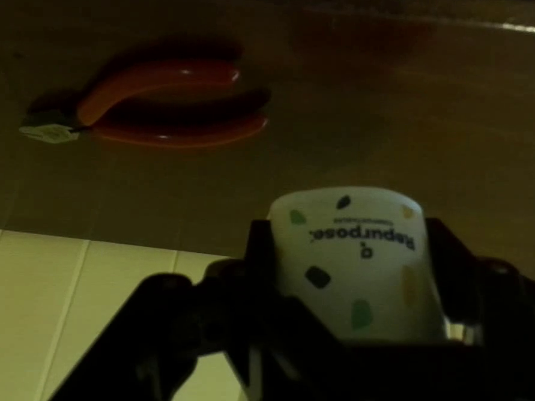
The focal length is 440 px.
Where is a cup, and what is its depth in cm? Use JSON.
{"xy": [348, 229], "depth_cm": 13.5}
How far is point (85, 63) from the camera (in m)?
0.177
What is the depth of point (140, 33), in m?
0.159
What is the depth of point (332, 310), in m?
0.125
